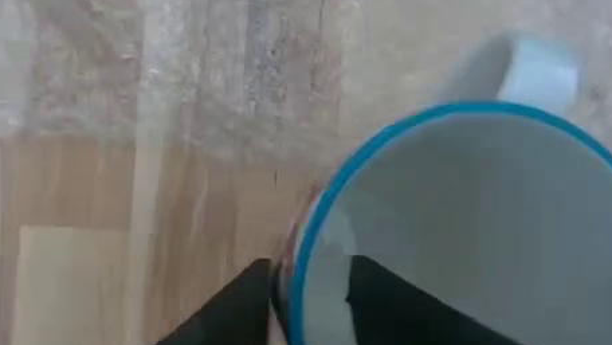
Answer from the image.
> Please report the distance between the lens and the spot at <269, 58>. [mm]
202 millimetres
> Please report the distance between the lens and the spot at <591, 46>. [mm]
236 millimetres
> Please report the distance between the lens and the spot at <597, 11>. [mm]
239 millimetres
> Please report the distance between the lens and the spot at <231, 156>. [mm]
193 millimetres
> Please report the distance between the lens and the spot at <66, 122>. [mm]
180 millimetres
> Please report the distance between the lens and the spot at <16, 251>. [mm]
169 millimetres
